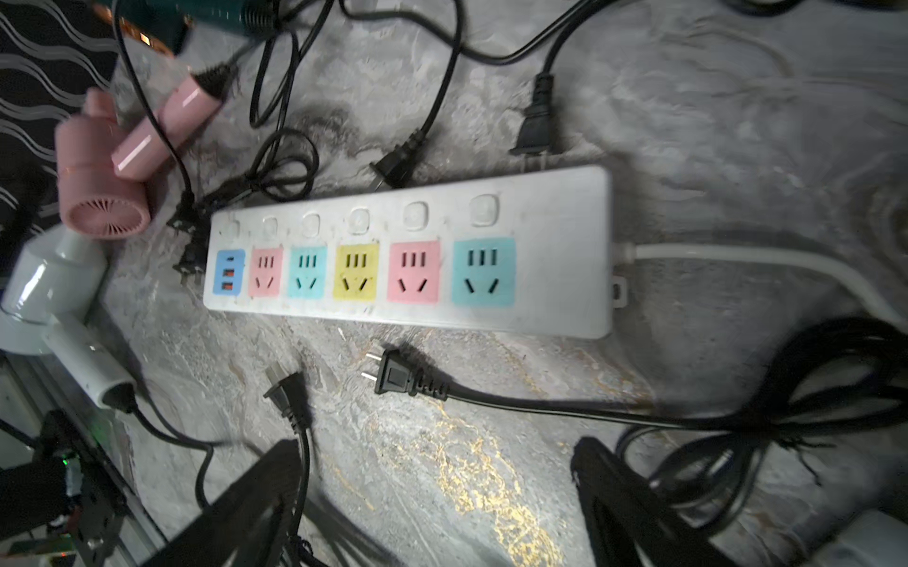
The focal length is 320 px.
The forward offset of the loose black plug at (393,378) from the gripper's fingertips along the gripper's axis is 91 mm.
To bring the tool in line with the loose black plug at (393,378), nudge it left.
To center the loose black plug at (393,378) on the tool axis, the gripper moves 31 mm to the left and 56 mm down.
